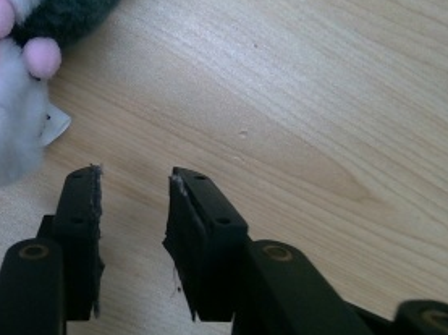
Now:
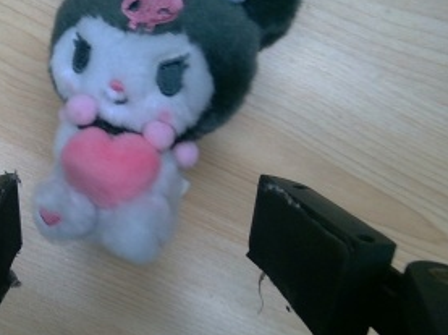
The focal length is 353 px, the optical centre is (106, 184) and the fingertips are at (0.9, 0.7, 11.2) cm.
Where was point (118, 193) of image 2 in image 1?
out of view
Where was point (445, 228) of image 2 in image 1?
[368, 185]
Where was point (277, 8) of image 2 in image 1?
out of view
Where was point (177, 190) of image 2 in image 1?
[31, 107]
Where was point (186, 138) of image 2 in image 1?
[41, 31]
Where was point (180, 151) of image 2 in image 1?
[32, 49]
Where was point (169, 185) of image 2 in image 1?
[10, 92]
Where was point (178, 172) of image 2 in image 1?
[30, 80]
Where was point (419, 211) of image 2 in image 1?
[343, 163]
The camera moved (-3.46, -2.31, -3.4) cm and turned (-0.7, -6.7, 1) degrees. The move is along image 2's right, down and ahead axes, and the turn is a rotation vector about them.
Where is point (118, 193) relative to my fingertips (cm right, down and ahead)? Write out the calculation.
In image 1: out of view, so can't triangulate
Depth by eye ≈ 11.0 cm
Right of the camera = (x - centre x) · depth / focal length = (118 - 106) · 11.0 / 353 = 0.4 cm
Down from the camera = (y - centre y) · depth / focal length = (193 - 184) · 11.0 / 353 = 0.3 cm
From the fingertips = (right, down, depth) - fingertips = (0.4, 0.3, 11.0) - (0.9, 0.7, 11.2) = (-0.5, -0.4, -0.2) cm
If I closed now, would that point be between the fingertips? yes
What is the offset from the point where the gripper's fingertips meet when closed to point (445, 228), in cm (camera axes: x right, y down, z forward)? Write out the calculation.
In image 1: (368, 185)
Lens distortion: small
Corrected for the turn = (368, 185) rotated by (0.7, 6.7, -1) degrees = (438, 175)
Shift in y = 175 - 228 = -53 px
Pixels from centre = 175 - 184 = -9 px
Depth = (focal length · move down - pixels from centre · move ahead) / shift = (353 · (-2.31) - (-9) · (-3.4)) / (-53) = (-815.43 - 30.6) / (-53) = -846.03 / (-53) = 16.0 cm
Right of the camera ≈ 15.5 cm
Down from the camera ≈ 2.1 cm
From the fingertips = (right, down, depth) - fingertips = (15.5, 2.1, 16.0) - (0.9, 0.7, 11.2) = (14.6, 1.4, 4.8) cm
If I closed now, would that point be between the fingertips? no
